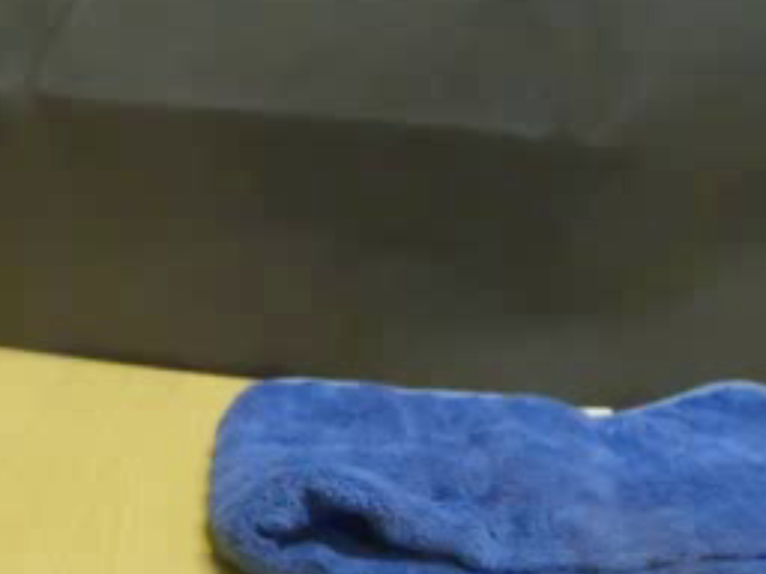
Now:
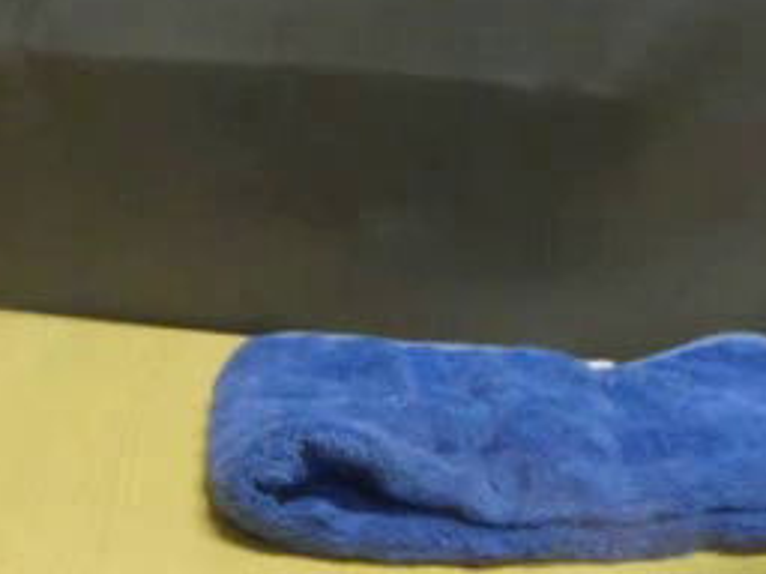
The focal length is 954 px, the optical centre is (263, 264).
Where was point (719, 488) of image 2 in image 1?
[713, 536]
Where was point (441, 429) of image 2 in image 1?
[440, 476]
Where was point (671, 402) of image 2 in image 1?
[668, 450]
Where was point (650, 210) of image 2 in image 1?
[651, 258]
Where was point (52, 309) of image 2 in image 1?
[56, 348]
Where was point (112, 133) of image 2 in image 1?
[119, 175]
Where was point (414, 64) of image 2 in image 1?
[420, 111]
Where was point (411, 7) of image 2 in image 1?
[418, 55]
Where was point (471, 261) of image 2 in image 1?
[472, 307]
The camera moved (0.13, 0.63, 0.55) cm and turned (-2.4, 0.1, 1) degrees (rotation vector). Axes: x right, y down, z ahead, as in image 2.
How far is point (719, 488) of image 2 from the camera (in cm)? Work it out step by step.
Match in image 1: (713, 536)
Lens distortion: too large to triangulate
Estimated depth ≈ 37.5 cm
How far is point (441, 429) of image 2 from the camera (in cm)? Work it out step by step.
Match in image 1: (440, 476)
Lens distortion: too large to triangulate
Estimated depth ≈ 41.1 cm
